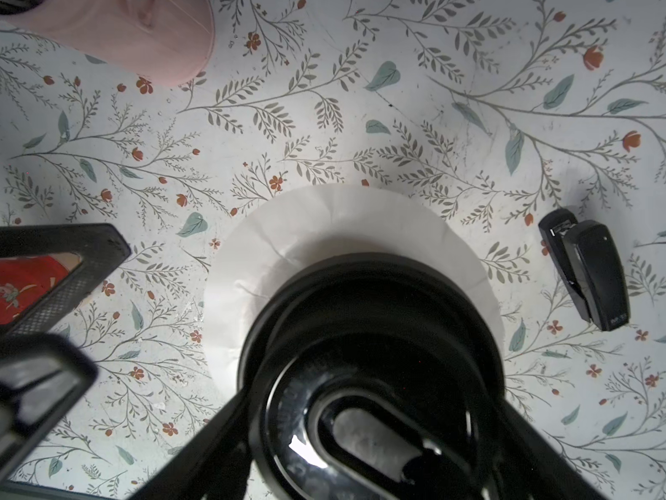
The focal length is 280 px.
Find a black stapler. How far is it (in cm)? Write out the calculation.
Pixel: (581, 247)
Edge pixels: (562, 279), (618, 254)
Span in the image = √((618 − 562)² + (279 − 254)²) = 61 px
Physical span ≈ 5.3 cm
Distance from the camera = focal length × physical span ÷ span in the image = 280 × 5.3 ÷ 61 = 24.3 cm
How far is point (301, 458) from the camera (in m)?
0.083
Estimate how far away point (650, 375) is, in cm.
29.1
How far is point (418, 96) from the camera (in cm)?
25.4
